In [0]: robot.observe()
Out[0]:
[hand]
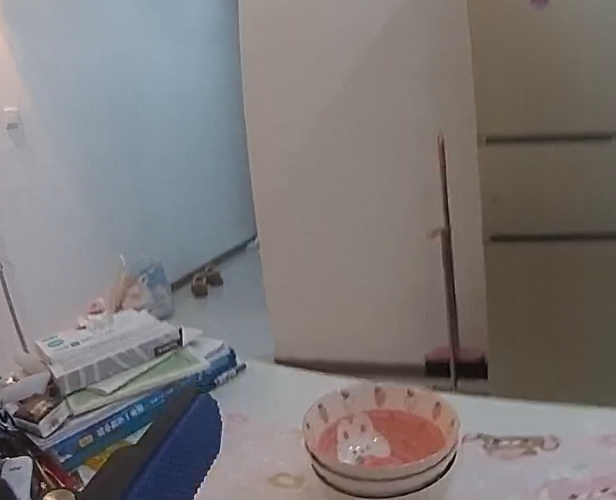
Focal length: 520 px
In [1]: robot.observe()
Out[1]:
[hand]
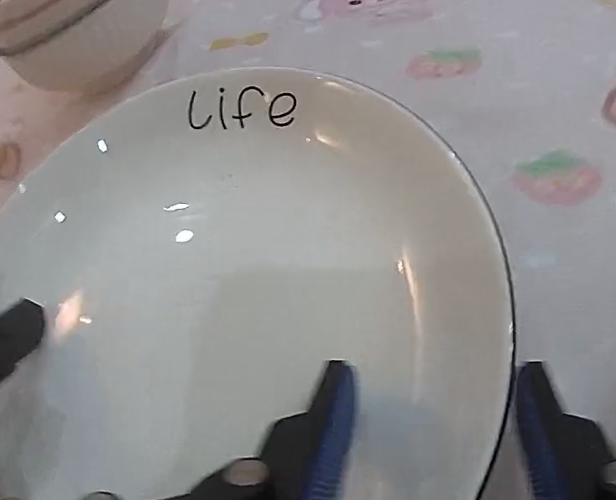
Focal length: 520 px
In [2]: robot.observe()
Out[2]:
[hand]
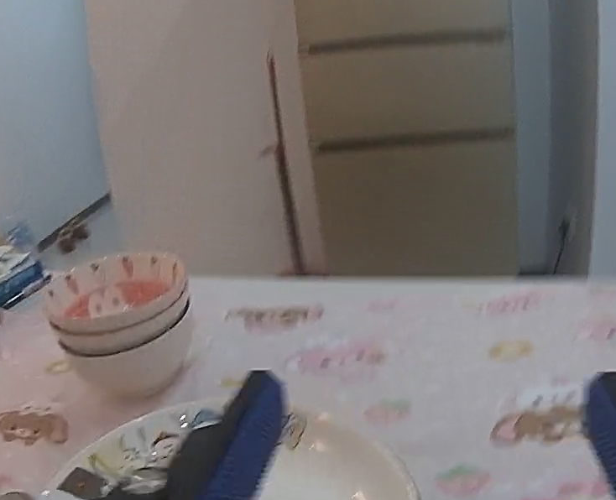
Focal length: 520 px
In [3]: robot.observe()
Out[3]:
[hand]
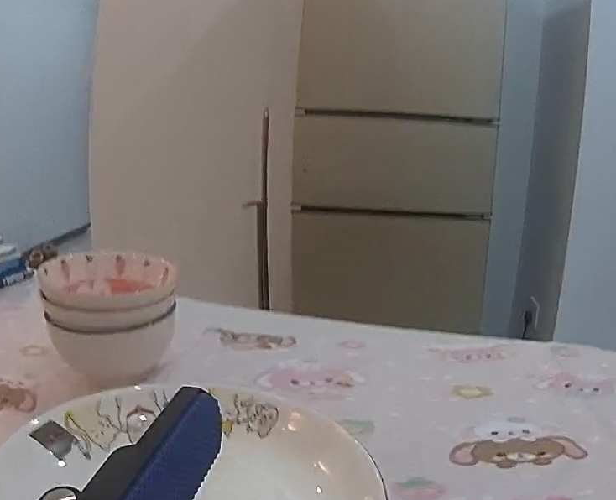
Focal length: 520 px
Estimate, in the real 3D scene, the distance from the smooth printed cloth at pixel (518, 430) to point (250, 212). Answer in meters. 1.56 m.
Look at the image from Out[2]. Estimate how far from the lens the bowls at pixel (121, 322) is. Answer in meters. 0.34 m.
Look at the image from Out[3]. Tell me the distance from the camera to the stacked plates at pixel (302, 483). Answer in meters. 0.27 m.
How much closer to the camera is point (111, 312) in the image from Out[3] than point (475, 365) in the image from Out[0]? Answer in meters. 1.24 m.
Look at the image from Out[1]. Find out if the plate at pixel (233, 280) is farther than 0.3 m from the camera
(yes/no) No.
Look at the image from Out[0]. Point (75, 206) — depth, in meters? 2.63 m.
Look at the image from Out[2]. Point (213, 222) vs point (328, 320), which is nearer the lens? Point (328, 320).
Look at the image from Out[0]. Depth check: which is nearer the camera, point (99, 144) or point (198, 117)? Point (99, 144).
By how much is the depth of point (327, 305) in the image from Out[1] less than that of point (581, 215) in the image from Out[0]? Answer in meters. 0.95 m.
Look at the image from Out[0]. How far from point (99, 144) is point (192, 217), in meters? 0.97 m.
